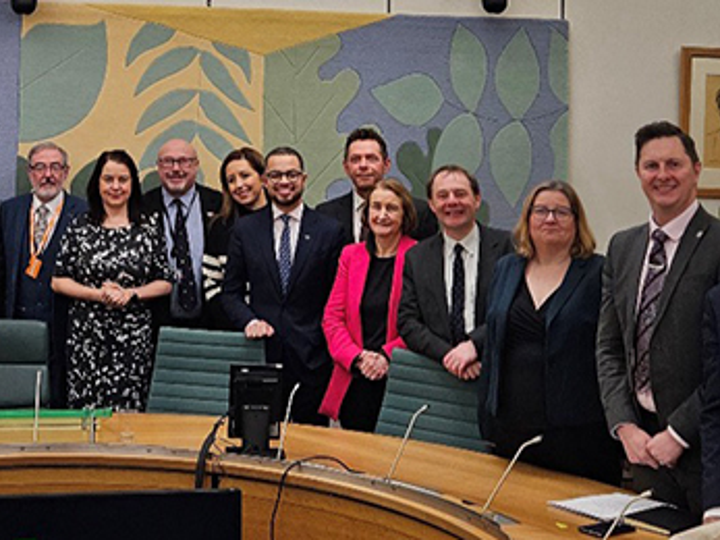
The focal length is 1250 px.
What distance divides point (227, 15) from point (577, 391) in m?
3.17

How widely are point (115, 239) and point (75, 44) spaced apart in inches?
58.0

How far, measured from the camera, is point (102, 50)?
5.79 meters

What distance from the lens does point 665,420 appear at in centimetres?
305

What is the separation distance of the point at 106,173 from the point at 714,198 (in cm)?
322

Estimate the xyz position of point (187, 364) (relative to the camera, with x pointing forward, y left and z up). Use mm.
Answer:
(4268, 593, -326)

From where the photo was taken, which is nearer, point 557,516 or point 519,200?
point 557,516

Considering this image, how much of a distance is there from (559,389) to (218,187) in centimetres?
288

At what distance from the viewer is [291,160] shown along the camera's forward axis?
15.7 ft

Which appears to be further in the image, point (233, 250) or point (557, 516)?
point (233, 250)

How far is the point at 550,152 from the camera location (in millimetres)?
6288

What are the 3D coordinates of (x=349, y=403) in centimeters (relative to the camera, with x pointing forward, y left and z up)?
(447, 4, -48)

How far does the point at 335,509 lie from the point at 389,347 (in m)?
1.43

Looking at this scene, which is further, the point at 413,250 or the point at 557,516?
the point at 413,250

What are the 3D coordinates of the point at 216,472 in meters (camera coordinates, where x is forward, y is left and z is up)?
(3.11, 0.36, -0.51)

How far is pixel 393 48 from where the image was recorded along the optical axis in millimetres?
6113

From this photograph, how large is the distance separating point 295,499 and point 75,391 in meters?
1.84

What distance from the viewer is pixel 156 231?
189 inches

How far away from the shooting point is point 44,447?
127 inches

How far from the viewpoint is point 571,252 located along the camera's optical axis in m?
3.62

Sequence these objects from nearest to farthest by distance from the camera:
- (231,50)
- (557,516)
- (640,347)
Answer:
1. (557,516)
2. (640,347)
3. (231,50)

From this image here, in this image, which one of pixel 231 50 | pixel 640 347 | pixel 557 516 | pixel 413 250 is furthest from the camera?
pixel 231 50

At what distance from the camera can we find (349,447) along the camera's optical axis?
3.44m
